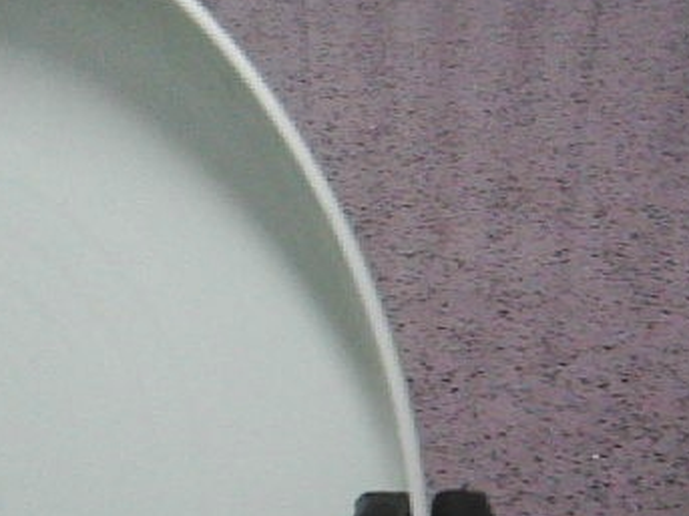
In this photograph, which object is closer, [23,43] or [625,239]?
[23,43]

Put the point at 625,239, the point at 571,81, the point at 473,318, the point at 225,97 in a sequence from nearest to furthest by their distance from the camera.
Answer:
the point at 225,97, the point at 473,318, the point at 625,239, the point at 571,81

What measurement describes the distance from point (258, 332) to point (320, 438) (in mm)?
18

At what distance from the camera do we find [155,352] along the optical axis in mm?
147

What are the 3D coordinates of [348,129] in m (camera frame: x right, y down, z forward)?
(0.002, -0.062, 0.483)

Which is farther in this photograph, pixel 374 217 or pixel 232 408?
pixel 374 217

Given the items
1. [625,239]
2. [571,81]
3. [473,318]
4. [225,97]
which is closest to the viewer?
[225,97]

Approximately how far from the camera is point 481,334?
1.194 ft

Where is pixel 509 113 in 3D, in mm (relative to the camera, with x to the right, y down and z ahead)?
(82, -72, 494)

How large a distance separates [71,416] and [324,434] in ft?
0.13

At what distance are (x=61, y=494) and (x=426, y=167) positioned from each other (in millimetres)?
325

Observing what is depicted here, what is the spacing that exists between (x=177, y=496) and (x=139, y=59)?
2.49 inches

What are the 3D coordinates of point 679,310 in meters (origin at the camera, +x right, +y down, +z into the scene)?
(0.129, 0.020, 0.373)

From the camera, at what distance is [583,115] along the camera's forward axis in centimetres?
49.2

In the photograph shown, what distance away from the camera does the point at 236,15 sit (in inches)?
23.00

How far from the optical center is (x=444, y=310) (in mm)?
376

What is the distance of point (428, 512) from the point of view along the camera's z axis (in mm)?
106

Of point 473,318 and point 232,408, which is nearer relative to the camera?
point 232,408

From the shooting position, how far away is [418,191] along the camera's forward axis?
0.44 meters

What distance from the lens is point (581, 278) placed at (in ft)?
1.28

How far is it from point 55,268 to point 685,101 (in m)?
0.42

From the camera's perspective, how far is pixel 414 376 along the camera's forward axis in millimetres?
347
